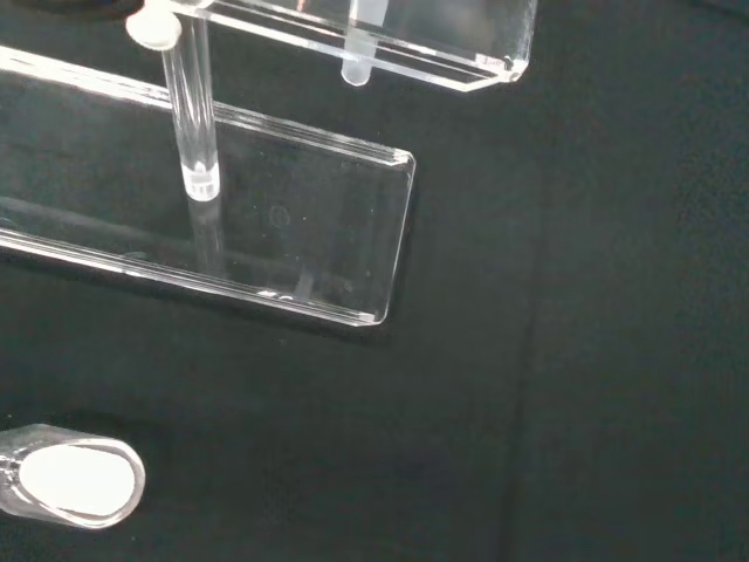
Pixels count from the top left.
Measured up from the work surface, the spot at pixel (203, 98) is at 0.086 meters.
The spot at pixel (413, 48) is 0.184 meters above the work surface.
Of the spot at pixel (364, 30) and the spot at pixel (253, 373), the spot at pixel (253, 373) is lower.
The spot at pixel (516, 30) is 0.186 meters above the work surface.
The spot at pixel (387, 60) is 0.180 meters above the work surface.
